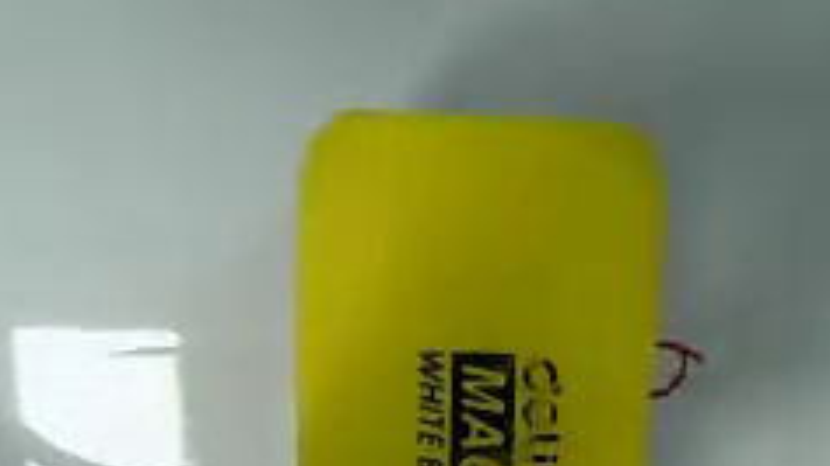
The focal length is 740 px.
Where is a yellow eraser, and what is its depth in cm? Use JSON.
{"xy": [481, 257], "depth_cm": 8.8}
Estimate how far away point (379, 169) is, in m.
0.088
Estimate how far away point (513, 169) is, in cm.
8.9
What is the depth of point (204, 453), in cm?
15.5
